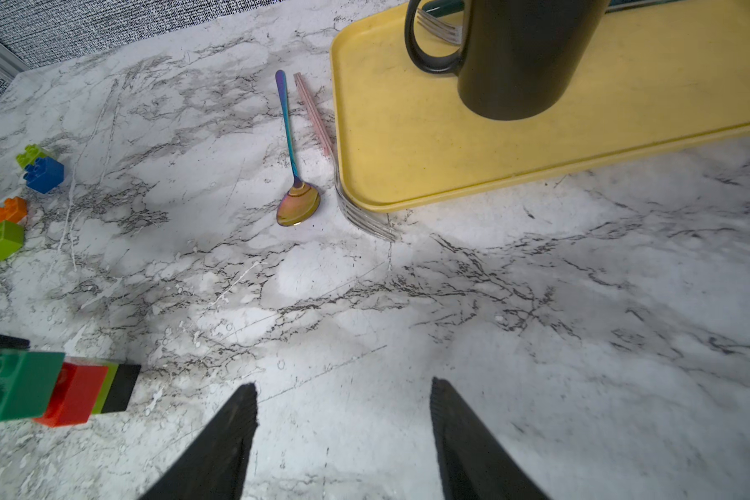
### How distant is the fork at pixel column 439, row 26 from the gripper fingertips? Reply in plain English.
Distance from the fingertips to the fork at pixel column 439, row 26: 315 millimetres.

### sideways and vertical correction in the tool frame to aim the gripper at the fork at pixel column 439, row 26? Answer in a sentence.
Move the gripper 93 millimetres to the right and 141 millimetres up.

